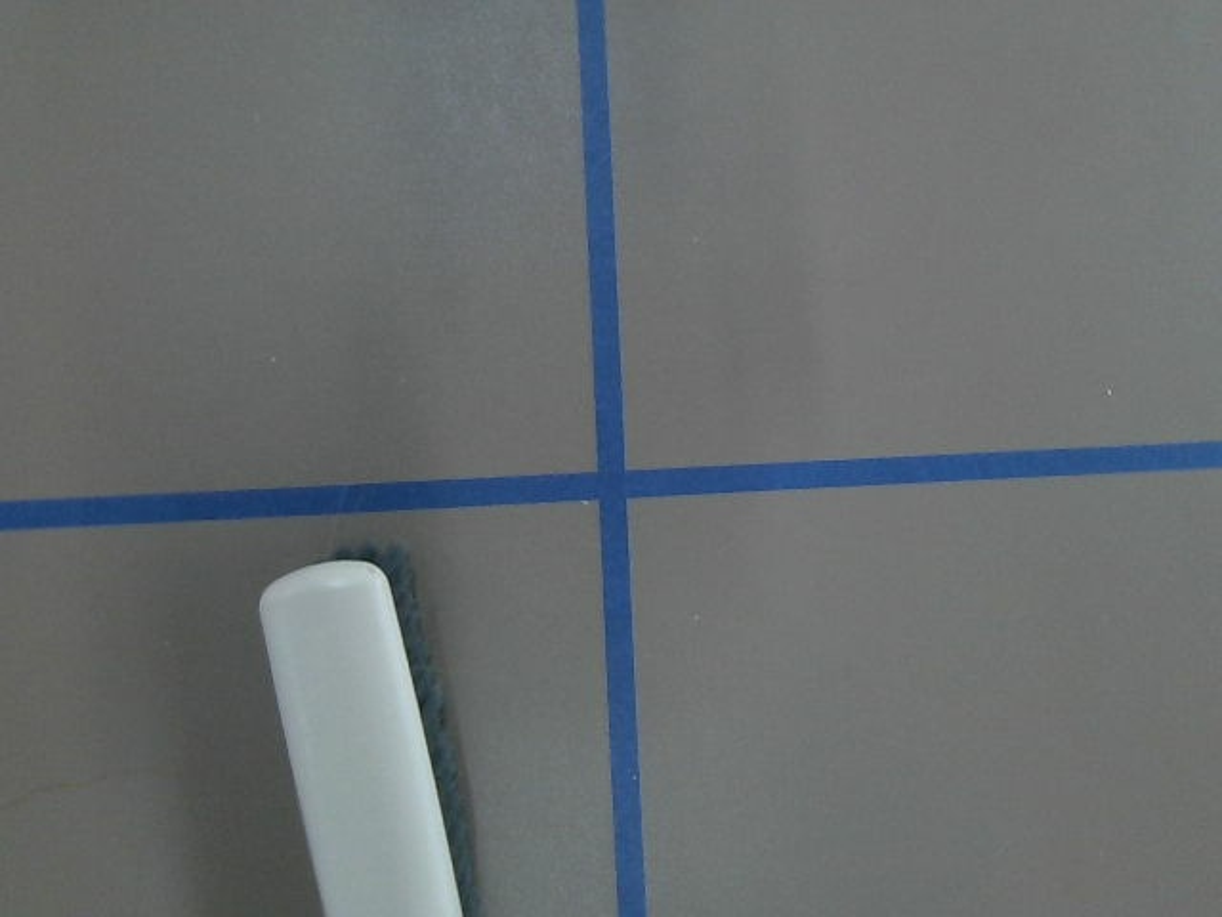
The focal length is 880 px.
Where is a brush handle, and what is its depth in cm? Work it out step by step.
Position in the image: (350, 715)
Edges: (290, 761), (423, 732)
Span in pixels = √((423 − 290)² + (761 − 732)²) = 136 px
Physical span ≈ 3.8 cm
Distance from the camera = focal length × physical span / span in pixels = 880 × 3.8 / 136 = 24.6 cm
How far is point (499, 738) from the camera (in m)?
0.306
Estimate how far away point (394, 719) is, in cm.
25.3
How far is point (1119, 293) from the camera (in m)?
0.322
